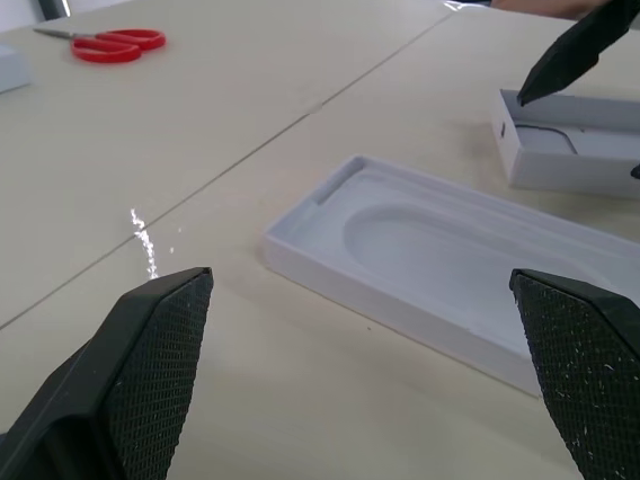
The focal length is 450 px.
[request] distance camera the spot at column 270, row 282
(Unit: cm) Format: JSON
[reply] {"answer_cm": 21.2}
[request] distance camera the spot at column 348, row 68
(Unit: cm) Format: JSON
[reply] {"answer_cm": 43.3}
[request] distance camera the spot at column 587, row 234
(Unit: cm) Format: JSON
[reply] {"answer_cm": 22.4}
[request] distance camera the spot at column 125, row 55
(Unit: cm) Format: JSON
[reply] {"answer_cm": 42.8}
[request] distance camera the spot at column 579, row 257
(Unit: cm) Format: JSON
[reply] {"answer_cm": 22.2}
